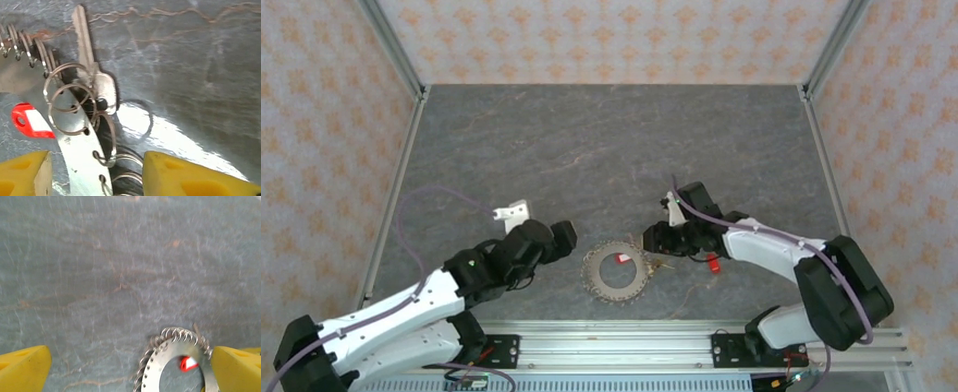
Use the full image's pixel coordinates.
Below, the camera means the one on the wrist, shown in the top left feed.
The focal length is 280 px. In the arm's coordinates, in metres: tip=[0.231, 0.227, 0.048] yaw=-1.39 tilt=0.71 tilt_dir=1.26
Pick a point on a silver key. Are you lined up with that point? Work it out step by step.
Silver key: at (88, 59)
Going straight down, the gripper lands at: (144, 132)
Error right in the picture ≈ -0.029 m
Error up in the picture ≈ 0.030 m
Picture right, in the arm's axes = (cos(yaw), sin(yaw)) = (cos(-1.39), sin(-1.39)) = (0.180, -0.984)
Picture up, in the arm's axes = (-sin(yaw), cos(yaw)) = (0.984, 0.180)
Move = error right × picture right + error up × picture up = -0.029 × (0.180, -0.984) + 0.030 × (0.984, 0.180) = (0.024, 0.034) m
Target = tip + move = (0.231, 0.227) + (0.024, 0.034) = (0.255, 0.261) m
Distance to move = √(0.024² + 0.034²) = 0.042 m
Lined up (within 0.02 m)? 0.042 ≥ 0.02, so no
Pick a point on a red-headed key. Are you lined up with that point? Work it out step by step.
Red-headed key: at (29, 120)
Going straight down, the gripper lands at: (144, 132)
Error right in the picture ≈ -0.068 m
Error up in the picture ≈ -0.008 m, ignoring height (the point only appears above the landing spot because of the viewpoint)
Picture right, in the arm's axes = (cos(yaw), sin(yaw)) = (cos(-1.39), sin(-1.39)) = (0.180, -0.984)
Picture up, in the arm's axes = (-sin(yaw), cos(yaw)) = (0.984, 0.180)
Move = error right × picture right + error up × picture up = -0.068 × (0.180, -0.984) + (-0.008) × (0.984, 0.180) = (-0.020, 0.065) m
Target = tip + move = (0.231, 0.227) + (-0.020, 0.065) = (0.211, 0.292) m
Distance to move = √((-0.020)² + 0.065²) = 0.068 m
Lined up (within 0.02 m)? 0.068 ≥ 0.02, so no
